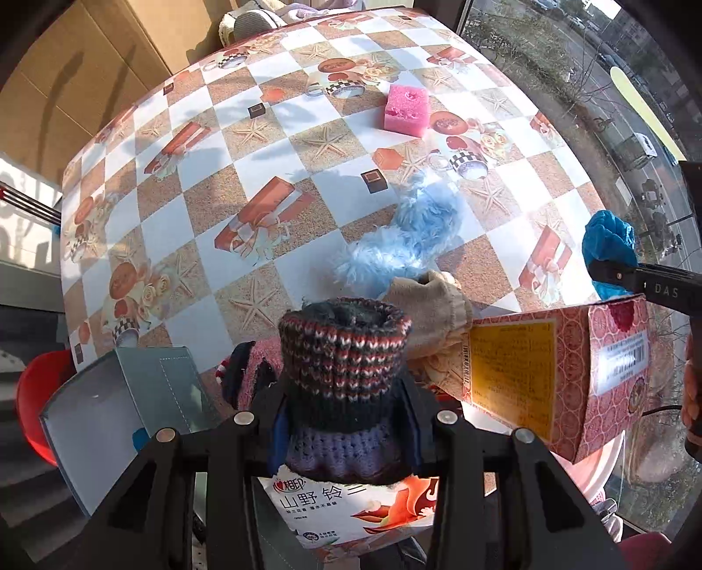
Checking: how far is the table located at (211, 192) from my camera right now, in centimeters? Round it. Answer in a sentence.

It's 24 centimeters away.

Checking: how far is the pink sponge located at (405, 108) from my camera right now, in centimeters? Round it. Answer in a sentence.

It's 23 centimeters away.

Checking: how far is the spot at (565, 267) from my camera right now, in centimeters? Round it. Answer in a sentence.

It's 23 centimeters away.

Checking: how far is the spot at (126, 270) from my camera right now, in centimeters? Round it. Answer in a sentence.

It's 23 centimeters away.

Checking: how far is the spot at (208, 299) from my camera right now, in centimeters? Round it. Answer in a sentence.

It's 23 centimeters away.

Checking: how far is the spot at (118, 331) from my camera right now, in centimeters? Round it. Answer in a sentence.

It's 23 centimeters away.

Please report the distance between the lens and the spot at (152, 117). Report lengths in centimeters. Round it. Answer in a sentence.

I'd say 26 centimeters.

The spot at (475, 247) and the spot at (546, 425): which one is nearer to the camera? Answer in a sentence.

Pretty sure it's the spot at (546, 425).

